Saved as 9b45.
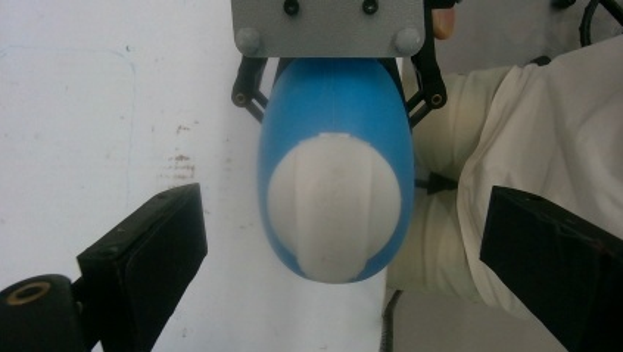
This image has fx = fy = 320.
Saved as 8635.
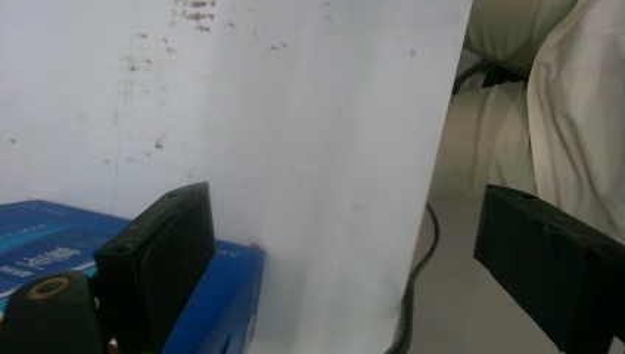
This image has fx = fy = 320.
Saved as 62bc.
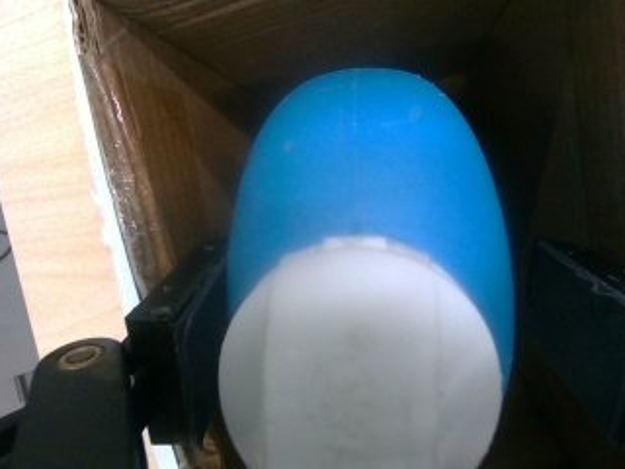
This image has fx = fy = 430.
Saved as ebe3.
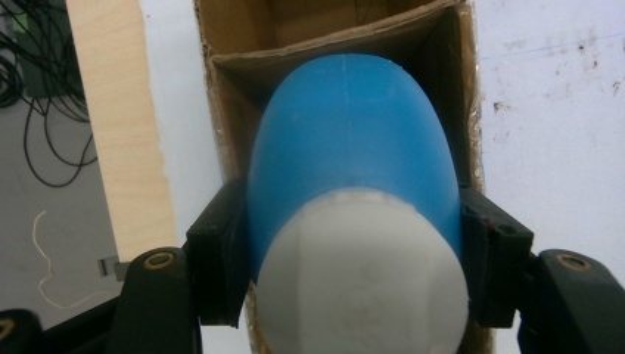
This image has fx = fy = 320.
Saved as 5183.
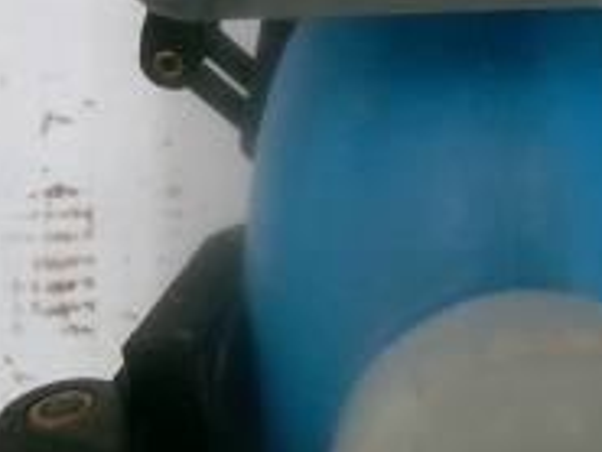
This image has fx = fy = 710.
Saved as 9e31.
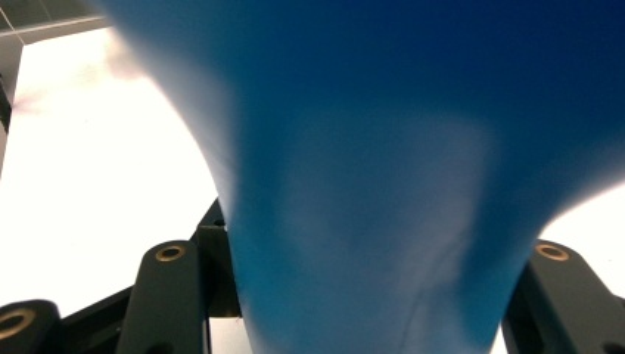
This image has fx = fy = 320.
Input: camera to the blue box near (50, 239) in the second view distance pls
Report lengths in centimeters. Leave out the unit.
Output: 24.0
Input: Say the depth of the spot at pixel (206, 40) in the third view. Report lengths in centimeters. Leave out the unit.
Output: 10.6
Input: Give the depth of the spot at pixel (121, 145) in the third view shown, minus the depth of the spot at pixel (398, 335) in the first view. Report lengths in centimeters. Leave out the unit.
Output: -98.3
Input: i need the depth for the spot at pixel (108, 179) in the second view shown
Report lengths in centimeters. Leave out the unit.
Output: 31.8
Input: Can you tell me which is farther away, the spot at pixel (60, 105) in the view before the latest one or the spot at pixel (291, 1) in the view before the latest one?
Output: spot at pixel (60, 105) in the view before the latest one
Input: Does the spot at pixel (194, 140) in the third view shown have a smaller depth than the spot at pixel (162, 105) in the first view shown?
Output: yep
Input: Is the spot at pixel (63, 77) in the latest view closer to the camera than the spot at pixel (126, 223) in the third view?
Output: nope
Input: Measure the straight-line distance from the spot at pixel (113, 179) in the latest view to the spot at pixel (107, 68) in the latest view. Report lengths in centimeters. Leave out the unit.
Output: 22.2
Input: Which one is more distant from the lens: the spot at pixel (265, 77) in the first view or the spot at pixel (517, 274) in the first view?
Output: spot at pixel (265, 77) in the first view
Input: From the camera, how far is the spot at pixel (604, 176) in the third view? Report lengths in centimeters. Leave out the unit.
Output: 8.1
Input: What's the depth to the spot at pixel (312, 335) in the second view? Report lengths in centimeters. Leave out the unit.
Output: 32.0
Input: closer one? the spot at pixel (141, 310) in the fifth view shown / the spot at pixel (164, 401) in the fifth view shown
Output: spot at pixel (164, 401) in the fifth view shown
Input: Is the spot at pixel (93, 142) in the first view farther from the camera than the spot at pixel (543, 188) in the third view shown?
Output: yep
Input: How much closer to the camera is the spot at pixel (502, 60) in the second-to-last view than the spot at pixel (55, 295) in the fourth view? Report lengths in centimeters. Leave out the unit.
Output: 114.2
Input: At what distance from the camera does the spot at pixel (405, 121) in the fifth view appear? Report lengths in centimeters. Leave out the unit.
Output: 7.7
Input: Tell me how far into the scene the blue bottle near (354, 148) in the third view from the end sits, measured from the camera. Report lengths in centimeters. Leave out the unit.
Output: 7.1
